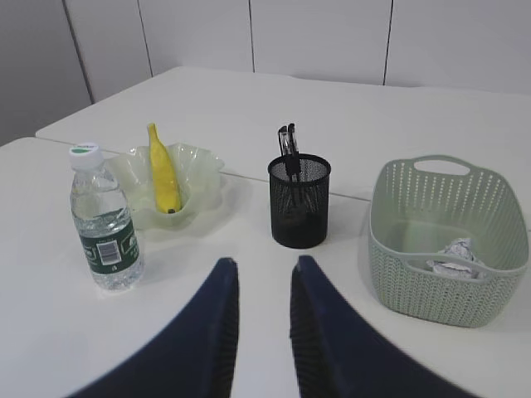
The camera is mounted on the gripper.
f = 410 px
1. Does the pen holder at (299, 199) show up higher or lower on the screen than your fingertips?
Higher
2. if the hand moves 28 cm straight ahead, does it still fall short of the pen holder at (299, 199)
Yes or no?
Yes
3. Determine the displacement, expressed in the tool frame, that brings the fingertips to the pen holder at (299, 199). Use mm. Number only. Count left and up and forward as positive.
[-53, -157, 355]
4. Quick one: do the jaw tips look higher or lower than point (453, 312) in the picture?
Higher
